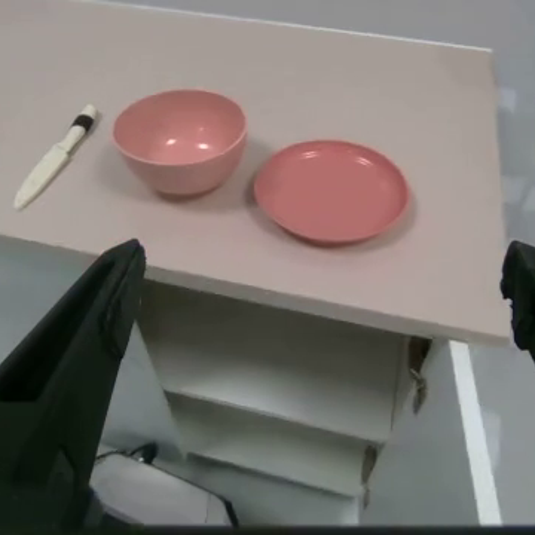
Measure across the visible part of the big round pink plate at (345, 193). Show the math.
Real size ~ 16.9 cm
Opposite edges: (254, 193), (407, 193)
Apparent size = 407 - 254 = 153 px
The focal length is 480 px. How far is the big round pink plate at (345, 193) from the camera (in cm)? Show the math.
Distance = focal length * real size / apparent size = 480 * 16.9 / 153 = 53.0 cm
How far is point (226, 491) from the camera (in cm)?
107.8
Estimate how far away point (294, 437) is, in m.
1.010
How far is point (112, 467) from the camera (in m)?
0.891
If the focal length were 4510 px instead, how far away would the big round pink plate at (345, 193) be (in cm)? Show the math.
Distance = focal length * real size / apparent size = 4510 * 16.9 / 153 = 498.2 cm
